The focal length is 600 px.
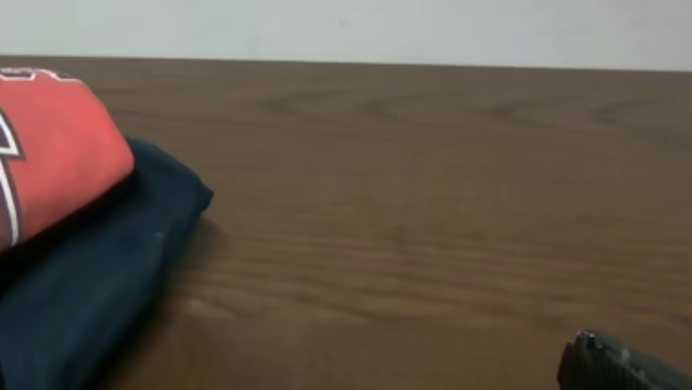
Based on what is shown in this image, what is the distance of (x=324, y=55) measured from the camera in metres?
0.607

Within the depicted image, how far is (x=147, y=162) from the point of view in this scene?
296 millimetres

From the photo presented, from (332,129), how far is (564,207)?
0.187 meters

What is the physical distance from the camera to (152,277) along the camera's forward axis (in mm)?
271

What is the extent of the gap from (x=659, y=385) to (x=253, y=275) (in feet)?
0.948

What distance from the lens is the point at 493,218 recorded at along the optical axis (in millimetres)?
413

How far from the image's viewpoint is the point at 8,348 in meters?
0.224

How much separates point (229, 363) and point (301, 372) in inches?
1.42

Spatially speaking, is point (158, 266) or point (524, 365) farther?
point (524, 365)

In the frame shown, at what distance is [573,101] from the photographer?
0.563 metres

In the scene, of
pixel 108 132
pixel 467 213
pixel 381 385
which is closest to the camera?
pixel 108 132

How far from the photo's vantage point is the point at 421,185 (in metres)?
0.438

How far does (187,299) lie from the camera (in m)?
0.333

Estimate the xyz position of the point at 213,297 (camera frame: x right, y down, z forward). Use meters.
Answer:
(-0.076, 0.058, 0.336)

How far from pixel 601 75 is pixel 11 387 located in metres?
0.580

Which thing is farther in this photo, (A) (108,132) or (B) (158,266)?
(B) (158,266)

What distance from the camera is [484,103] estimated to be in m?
0.551

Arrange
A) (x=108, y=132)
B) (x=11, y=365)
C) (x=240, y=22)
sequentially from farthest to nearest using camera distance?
(x=240, y=22) > (x=108, y=132) > (x=11, y=365)

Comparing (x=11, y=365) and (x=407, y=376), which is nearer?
(x=11, y=365)

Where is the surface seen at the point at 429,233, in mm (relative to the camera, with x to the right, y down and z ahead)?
(53, 24, 396)

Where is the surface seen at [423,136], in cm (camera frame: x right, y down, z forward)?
(6.2, -4.9, 49.5)

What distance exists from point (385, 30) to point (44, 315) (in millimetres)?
449

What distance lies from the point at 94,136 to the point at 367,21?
15.61 inches
